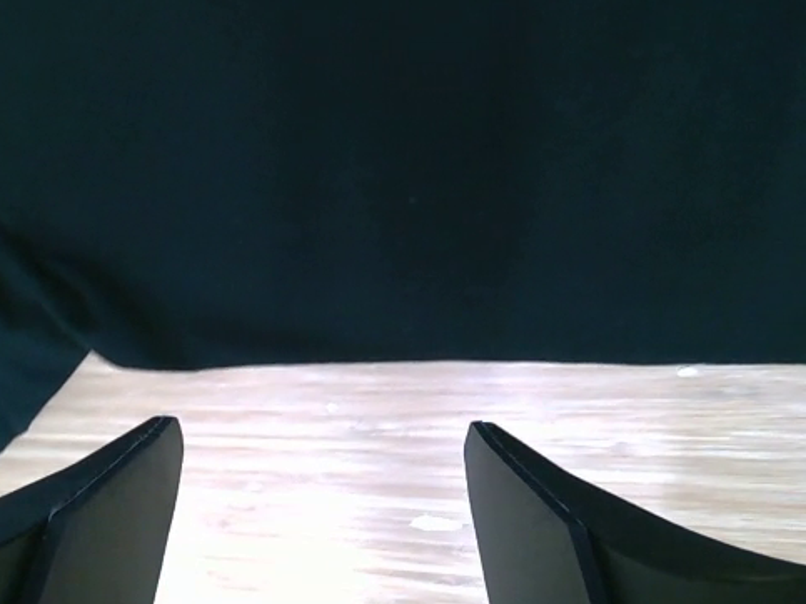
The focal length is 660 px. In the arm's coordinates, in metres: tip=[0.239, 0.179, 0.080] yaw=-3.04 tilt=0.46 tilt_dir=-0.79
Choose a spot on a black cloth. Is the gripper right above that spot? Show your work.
Black cloth: pixel (186, 164)
Spot straight below the gripper: (386, 312)
Gap right in the image ≈ -0.063 m
Gap up in the image ≈ 0.042 m
Image right, in the arm's axes = (cos(yaw), sin(yaw)) = (cos(-3.04), sin(-3.04)) = (-0.995, -0.101)
Image up, in the arm's axes = (-sin(yaw), cos(yaw)) = (0.101, -0.995)
Move = gap right × image right + gap up × image up = -0.063 × (-0.995, -0.101) + 0.042 × (0.101, -0.995) = (0.067, -0.035) m
Goal = tip + move = (0.239, 0.179) + (0.067, -0.035) = (0.306, 0.144) m
Length of the move = √(0.067² + (-0.035)²) = 0.076 m
Lined up (within 0.02 m)? 0.076 ≥ 0.02, so no
